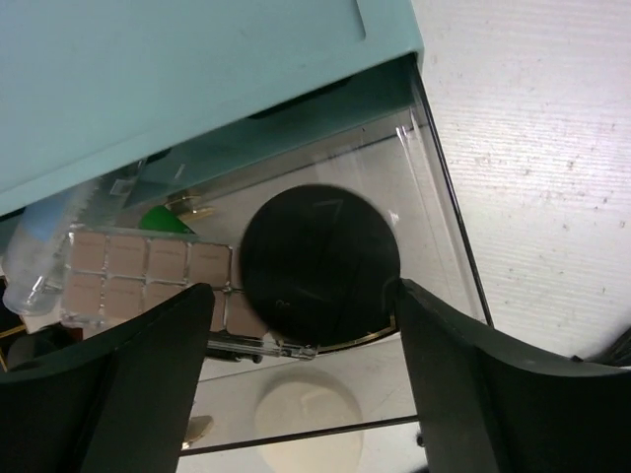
Input: how far ahead along the gripper direction is the black round compact located at (321, 262)
Report lengths in millimetres. Roughly is fine. Format: JSON
Output: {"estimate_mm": 14}
Input: what's the side-to-side gap from the fingers to the black round compact located at (321, 262)
Report lengths in millimetres. Roughly is fine. Format: JSON Positive means right.
Output: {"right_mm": 7}
